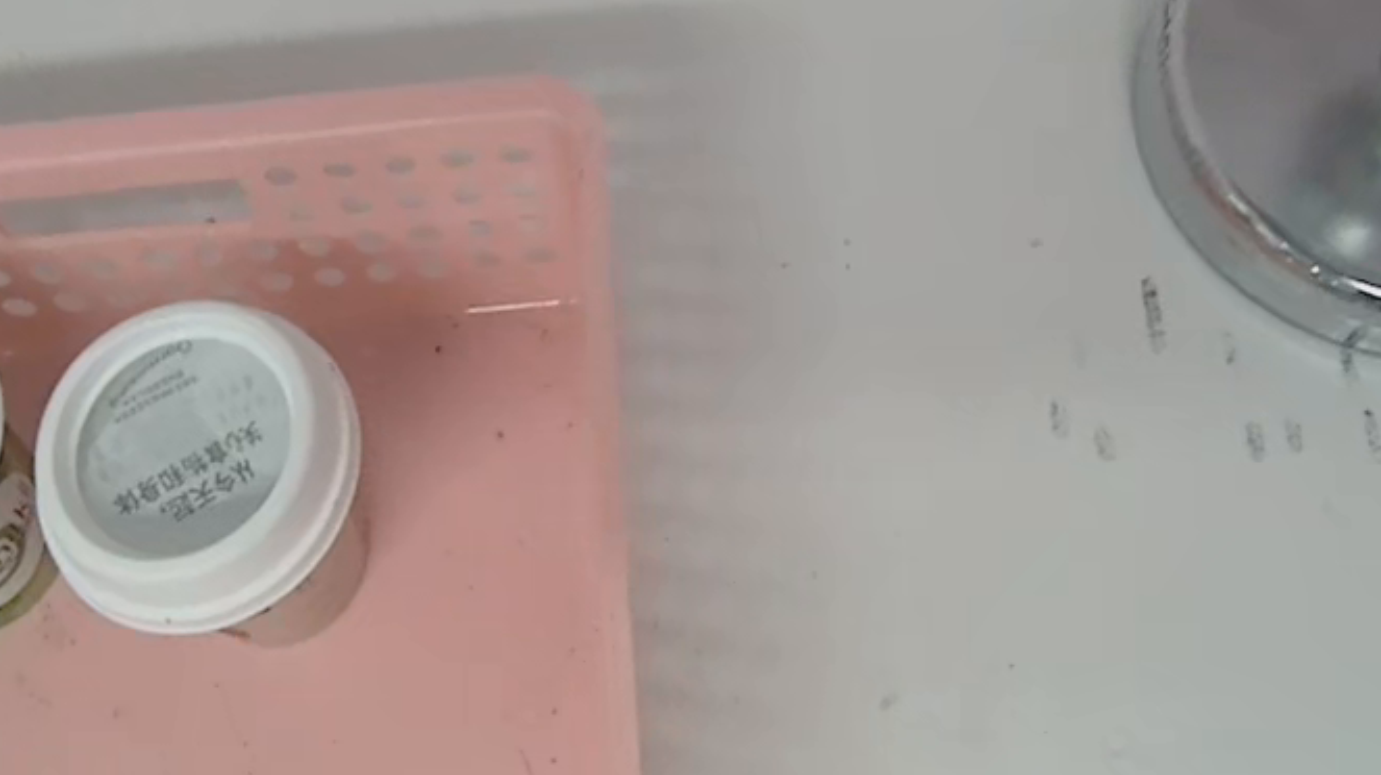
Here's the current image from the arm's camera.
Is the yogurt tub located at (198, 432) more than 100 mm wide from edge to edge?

Nope.

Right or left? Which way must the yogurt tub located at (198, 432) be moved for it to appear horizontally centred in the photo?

Right.

